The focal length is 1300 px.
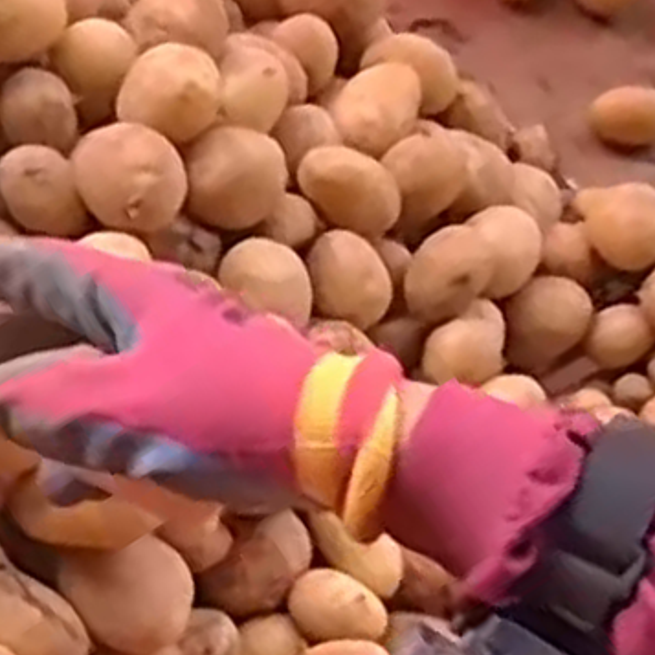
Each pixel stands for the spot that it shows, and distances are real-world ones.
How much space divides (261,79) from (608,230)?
0.690 ft

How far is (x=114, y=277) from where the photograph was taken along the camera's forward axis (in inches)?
15.50

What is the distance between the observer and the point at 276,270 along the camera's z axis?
23.22 inches

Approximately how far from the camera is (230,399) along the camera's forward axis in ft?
1.219

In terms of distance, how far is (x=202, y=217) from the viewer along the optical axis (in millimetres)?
595

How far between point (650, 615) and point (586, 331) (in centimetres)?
36.6

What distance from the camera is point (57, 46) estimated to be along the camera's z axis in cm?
59.5

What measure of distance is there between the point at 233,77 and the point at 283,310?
0.117m

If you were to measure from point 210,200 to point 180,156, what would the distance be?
24 millimetres

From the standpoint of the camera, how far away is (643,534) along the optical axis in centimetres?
34.2

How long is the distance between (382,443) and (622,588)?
73mm

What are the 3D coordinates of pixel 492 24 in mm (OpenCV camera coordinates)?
(104, -193, 857)

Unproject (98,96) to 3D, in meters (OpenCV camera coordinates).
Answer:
(-0.107, -0.108, 0.605)

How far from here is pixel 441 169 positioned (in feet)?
2.173

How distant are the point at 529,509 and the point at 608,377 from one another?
385 mm

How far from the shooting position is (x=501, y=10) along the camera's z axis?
859mm

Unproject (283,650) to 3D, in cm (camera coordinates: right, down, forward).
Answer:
(-1.9, 13.8, 54.8)

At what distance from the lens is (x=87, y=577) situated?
491 millimetres
